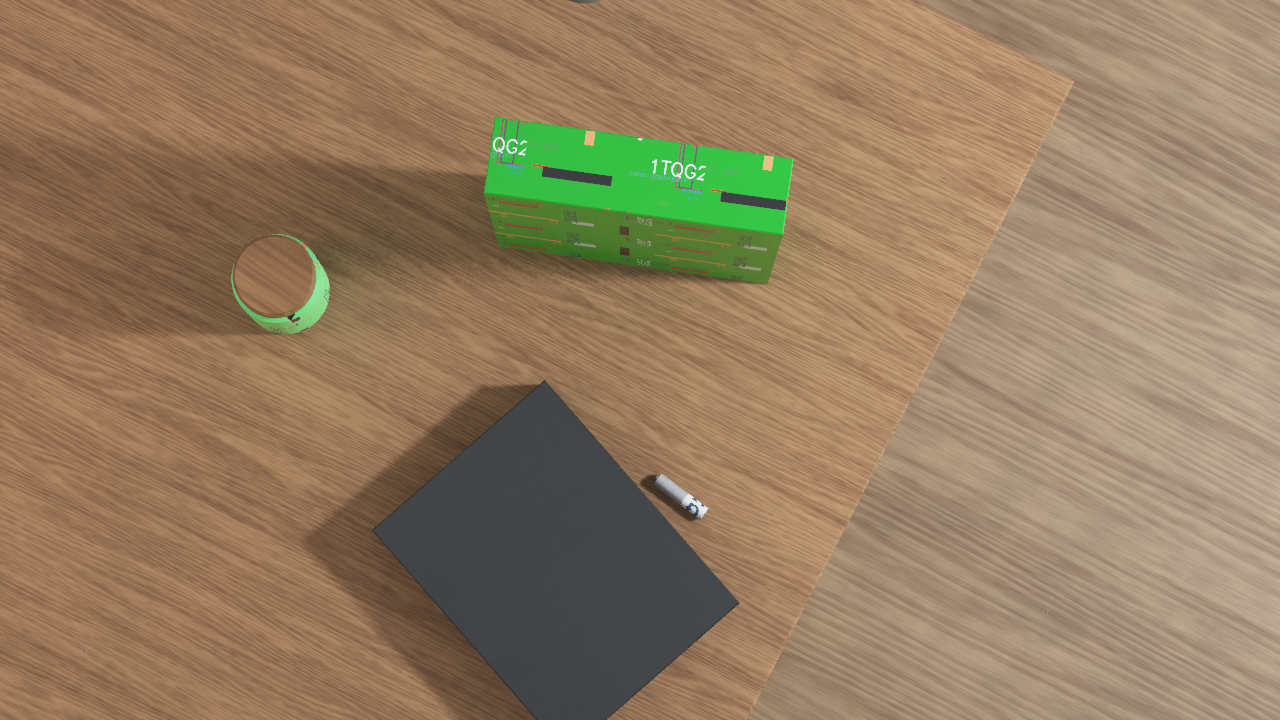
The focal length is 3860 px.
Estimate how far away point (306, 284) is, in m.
2.77
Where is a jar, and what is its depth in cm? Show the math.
Pixel: (280, 283)
Edges: (247, 311), (314, 255)
Apparent span = √((314 - 247)² + (311 - 255)²) = 87 px
True span ≈ 6.3 cm
Depth = focal length × true span / apparent span = 3860 × 6.3 / 87 = 279.5 cm
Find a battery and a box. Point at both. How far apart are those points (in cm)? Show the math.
Battery: pixel (680, 496), depth ≈ 285.7 cm
Box: pixel (555, 564), depth ≈ 282.5 cm
Offset in the image plane ≈ 10.4 cm
Depth offset = 285.7 - 282.5 = 3.2 cm
Total distance = √(offset in the image plane² + depth offset²) = √(10.4² + 3.2²) = 10.9 cm
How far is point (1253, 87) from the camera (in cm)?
363.1
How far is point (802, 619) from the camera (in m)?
3.58
